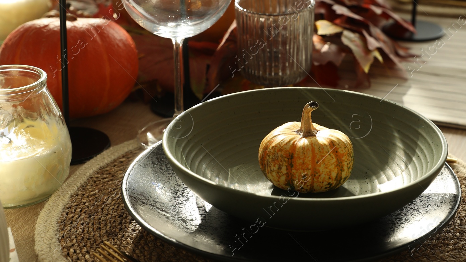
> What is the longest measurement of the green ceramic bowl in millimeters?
222 mm
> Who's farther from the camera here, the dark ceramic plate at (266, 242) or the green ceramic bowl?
the green ceramic bowl
